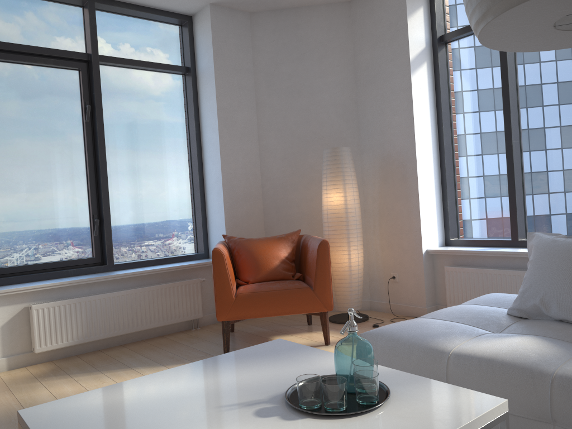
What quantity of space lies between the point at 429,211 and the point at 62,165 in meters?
3.20

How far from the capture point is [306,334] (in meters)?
4.07

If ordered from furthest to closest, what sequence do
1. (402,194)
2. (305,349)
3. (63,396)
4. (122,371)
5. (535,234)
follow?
(402,194), (122,371), (63,396), (535,234), (305,349)

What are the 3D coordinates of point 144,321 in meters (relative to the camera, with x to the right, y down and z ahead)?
(-1.19, 0.90, 4.17)

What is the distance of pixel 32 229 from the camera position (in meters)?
4.05

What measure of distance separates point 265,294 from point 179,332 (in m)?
1.25

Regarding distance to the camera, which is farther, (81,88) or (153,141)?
(153,141)

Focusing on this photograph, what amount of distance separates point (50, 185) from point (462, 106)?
3638 mm

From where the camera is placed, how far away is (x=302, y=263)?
4134mm

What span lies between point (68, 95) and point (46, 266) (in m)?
1.47

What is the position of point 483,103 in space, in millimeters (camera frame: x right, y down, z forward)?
(1705, -957, 4277)

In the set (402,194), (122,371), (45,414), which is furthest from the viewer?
(402,194)

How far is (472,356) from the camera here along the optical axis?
1.98 meters

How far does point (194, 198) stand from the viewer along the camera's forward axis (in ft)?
16.3

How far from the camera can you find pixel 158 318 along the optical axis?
13.9 feet

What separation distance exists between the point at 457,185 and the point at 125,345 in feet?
10.6

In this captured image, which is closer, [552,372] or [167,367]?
[552,372]

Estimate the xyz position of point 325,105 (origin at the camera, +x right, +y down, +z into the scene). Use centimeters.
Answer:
(38, -107, 483)

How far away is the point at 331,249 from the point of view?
4.37 m

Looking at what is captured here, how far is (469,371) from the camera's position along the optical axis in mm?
1958

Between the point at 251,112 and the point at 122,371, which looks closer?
the point at 122,371

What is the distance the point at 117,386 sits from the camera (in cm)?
179

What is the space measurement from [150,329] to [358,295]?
1.84m
